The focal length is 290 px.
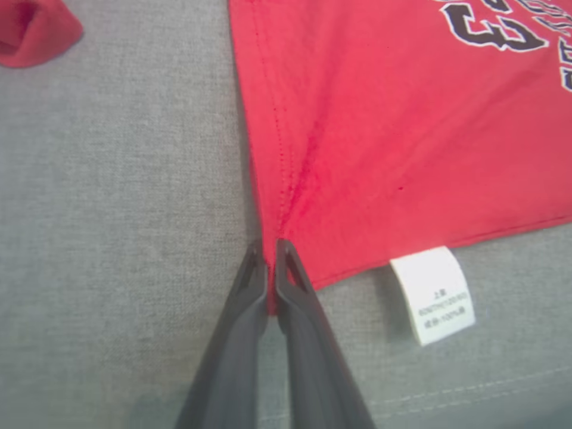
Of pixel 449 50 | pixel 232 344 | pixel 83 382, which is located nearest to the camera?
pixel 232 344

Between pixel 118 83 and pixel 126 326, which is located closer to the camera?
pixel 126 326

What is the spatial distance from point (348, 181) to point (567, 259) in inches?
4.71

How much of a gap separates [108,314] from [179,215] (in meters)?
0.040

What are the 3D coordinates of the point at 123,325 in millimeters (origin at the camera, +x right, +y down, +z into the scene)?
(-53, 36, 91)

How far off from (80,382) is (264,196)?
0.085m

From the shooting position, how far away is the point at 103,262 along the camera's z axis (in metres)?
0.096

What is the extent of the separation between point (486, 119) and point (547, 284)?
0.085 meters

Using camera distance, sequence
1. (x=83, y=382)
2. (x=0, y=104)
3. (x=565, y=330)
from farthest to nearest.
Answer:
(x=565, y=330)
(x=0, y=104)
(x=83, y=382)

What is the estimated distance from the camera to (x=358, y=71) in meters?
0.145

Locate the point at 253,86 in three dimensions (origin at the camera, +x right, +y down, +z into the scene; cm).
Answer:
(-1.4, -5.6, 13.1)

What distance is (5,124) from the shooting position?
0.346ft

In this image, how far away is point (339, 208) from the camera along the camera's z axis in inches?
4.68

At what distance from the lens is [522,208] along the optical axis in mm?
141

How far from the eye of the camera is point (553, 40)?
185 millimetres

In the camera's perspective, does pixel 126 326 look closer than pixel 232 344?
No

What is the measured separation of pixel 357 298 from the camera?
0.367 feet

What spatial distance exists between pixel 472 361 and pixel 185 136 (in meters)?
0.149

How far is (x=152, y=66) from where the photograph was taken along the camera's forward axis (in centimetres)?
12.8

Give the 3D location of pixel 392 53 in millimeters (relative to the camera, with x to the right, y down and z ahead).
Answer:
(54, -82, 153)

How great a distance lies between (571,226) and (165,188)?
0.197m

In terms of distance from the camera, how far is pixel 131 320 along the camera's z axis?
0.303ft

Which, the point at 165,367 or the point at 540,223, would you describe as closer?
the point at 165,367
